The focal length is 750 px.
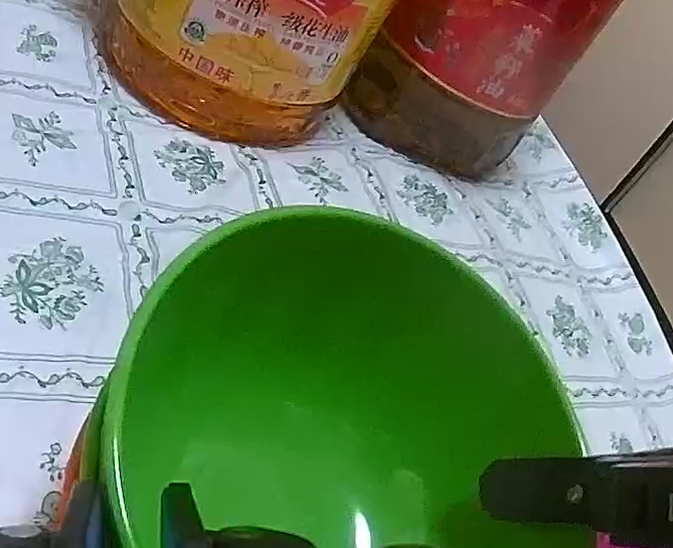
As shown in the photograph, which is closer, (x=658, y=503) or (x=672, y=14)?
(x=658, y=503)

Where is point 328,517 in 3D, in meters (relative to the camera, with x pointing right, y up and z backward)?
(0.000, -0.077, -0.233)

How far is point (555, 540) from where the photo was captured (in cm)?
19.7

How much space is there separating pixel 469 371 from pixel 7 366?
7.14 inches

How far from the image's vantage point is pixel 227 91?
43.9cm

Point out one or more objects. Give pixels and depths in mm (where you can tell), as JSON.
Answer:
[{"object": "orange dish", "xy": [79, 485]}, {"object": "green bowl", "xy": [339, 404], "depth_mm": 241}]

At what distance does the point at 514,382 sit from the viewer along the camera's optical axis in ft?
0.739

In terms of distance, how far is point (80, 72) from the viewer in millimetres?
436

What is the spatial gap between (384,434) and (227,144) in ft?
0.875

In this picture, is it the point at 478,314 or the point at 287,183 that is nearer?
the point at 478,314

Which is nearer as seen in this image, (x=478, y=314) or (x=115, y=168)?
(x=478, y=314)

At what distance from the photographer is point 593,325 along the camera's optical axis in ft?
1.731

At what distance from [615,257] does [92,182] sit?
427 millimetres

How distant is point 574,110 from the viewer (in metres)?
1.638

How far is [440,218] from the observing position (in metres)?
0.510

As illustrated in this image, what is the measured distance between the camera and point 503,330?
22.5cm

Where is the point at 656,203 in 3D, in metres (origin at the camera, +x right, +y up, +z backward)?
(0.678, 0.147, -1.461)

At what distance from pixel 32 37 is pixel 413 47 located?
0.257 meters
